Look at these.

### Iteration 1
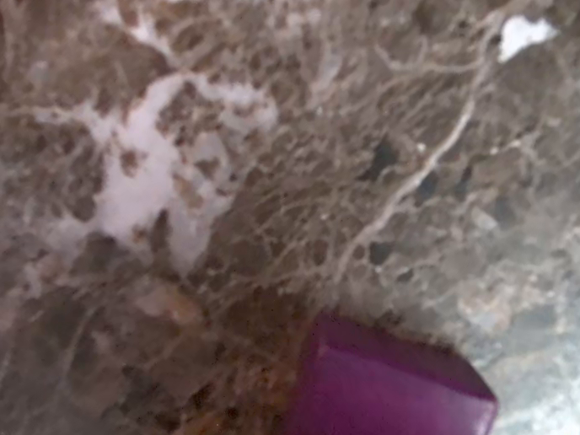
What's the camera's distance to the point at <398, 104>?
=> 9.2 cm
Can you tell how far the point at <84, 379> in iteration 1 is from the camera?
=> 9.8 cm
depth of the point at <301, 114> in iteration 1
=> 9.2 cm

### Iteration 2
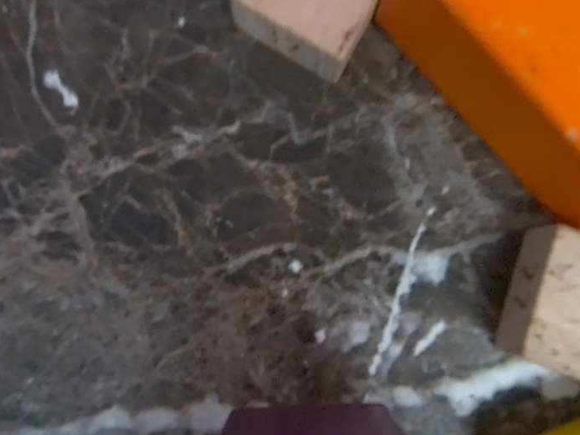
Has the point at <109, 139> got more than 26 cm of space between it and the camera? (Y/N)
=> N
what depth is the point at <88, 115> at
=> 11.9 cm
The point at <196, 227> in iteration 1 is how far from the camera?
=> 9.4 cm
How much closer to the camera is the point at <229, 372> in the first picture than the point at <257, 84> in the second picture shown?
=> 2.3 cm
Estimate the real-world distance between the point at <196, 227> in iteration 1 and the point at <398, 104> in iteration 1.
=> 3.8 cm
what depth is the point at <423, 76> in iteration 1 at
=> 9.1 cm
